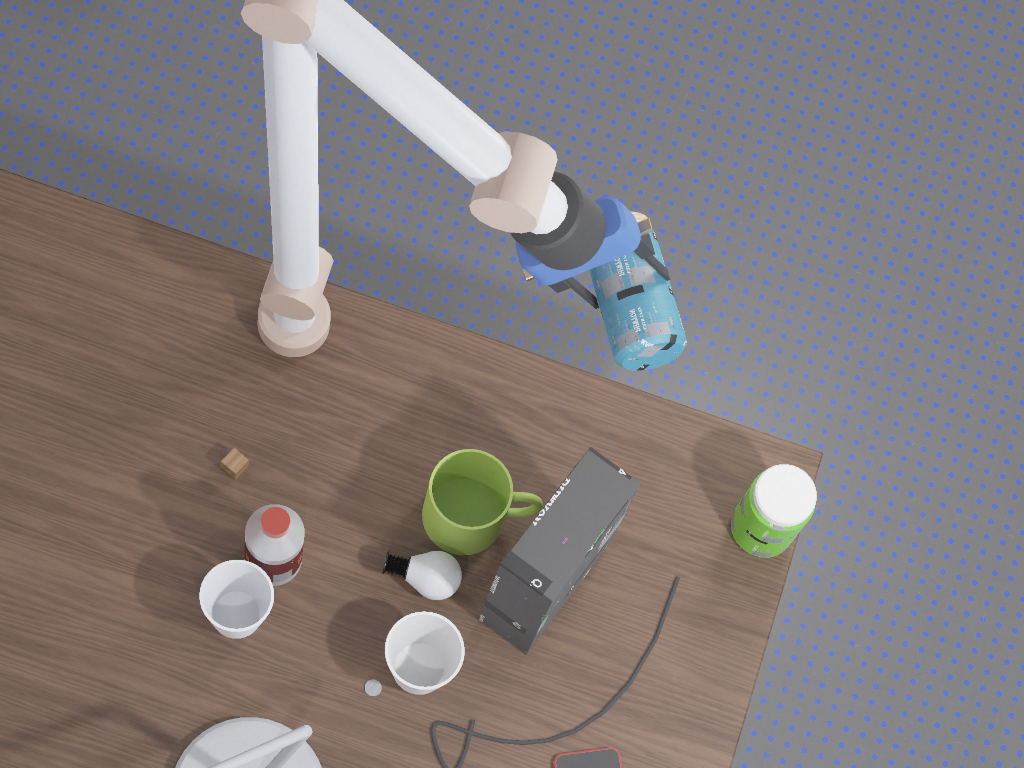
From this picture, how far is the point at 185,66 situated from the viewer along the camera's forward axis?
353.4 centimetres

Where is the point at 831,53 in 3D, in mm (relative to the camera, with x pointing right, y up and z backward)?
(484, 500, -3661)

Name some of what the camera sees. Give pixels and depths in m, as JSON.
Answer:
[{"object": "box", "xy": [558, 550], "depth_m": 2.404}, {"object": "bottle", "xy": [275, 542], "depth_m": 2.485}]

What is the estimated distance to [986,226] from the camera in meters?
3.59

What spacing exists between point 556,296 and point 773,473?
0.96 meters

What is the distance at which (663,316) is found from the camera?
7.618ft

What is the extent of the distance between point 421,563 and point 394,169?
1.07 meters

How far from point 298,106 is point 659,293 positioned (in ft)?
1.35

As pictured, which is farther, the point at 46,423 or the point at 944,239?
the point at 944,239

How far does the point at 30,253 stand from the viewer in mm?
2690

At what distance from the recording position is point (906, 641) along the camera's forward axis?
3.35 meters

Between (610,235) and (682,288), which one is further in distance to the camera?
(682,288)

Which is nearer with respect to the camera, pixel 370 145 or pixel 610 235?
pixel 610 235

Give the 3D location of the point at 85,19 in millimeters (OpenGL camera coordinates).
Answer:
(-625, 534, -3543)

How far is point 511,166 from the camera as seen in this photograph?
6.771ft

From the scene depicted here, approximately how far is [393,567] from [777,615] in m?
0.92

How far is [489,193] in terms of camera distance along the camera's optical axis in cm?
205.8

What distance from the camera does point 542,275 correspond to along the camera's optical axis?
2228mm
